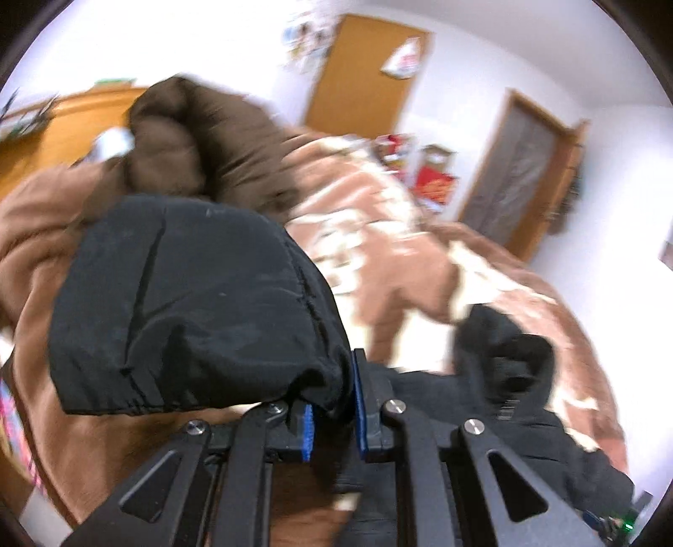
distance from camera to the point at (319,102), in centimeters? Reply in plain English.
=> The camera sees the point at (319,102) at a depth of 188.9cm.
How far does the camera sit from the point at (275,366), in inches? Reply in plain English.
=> The point at (275,366) lies at roughly 3.2in from the camera.
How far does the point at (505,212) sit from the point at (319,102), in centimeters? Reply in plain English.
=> The estimated distance from the point at (505,212) to the point at (319,102) is 242.4cm.
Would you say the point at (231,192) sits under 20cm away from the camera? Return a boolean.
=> False
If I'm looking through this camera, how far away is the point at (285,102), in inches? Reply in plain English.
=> The distance from the camera to the point at (285,102) is 64.1in.
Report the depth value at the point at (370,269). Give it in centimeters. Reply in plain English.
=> The camera is separated from the point at (370,269) by 56.8cm.
